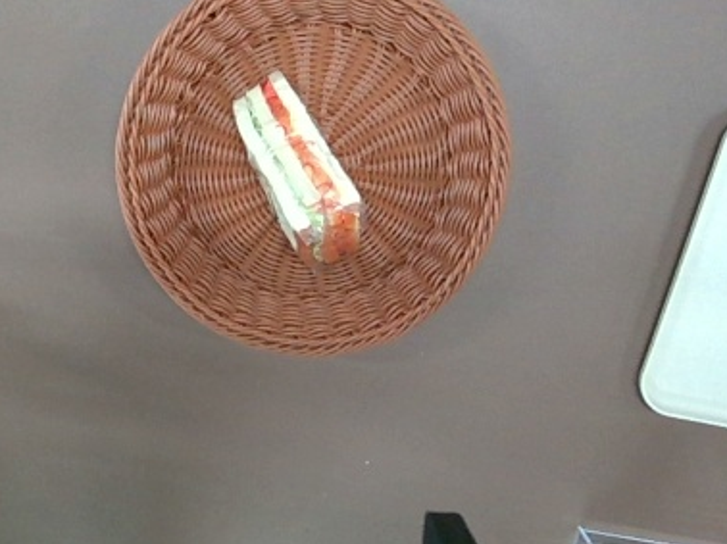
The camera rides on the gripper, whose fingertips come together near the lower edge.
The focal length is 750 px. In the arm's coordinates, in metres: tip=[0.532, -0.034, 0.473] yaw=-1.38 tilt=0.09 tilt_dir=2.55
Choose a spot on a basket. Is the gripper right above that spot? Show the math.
Basket: at (312, 158)
Where the gripper would land: (282, 219)
Error right in the picture ≈ 0.025 m
Error up in the picture ≈ 0.056 m
Picture right, in the arm's axes = (cos(yaw), sin(yaw)) = (cos(-1.38), sin(-1.38)) = (0.190, -0.982)
Picture up, in the arm's axes = (-sin(yaw), cos(yaw)) = (0.982, 0.190)
Move = error right · picture right + error up · picture up = 0.025 · (0.190, -0.982) + 0.056 · (0.982, 0.190) = (0.060, -0.014) m
New position = tip + move = (0.532, -0.034) + (0.060, -0.014) = (0.592, -0.048) m
Length of the move = √(0.060² + (-0.014)²) = 0.062 m
Lined up (within 0.02 m)? 0.062 ≥ 0.02, so no
